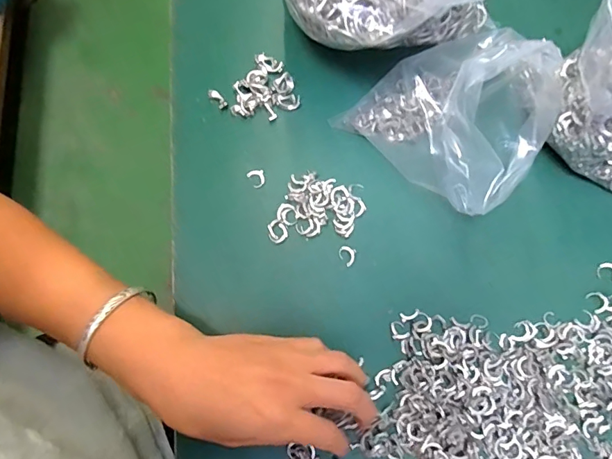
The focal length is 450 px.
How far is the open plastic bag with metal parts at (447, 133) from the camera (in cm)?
30.2
